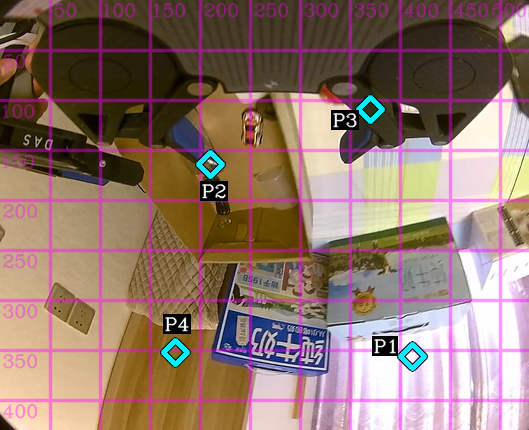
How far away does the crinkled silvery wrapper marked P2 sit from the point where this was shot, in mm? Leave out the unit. 381
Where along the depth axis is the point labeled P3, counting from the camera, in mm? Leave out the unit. 68
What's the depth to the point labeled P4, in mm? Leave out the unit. 574
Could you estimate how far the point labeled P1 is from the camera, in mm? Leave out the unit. 1002
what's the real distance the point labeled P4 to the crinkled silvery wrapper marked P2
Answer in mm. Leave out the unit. 522
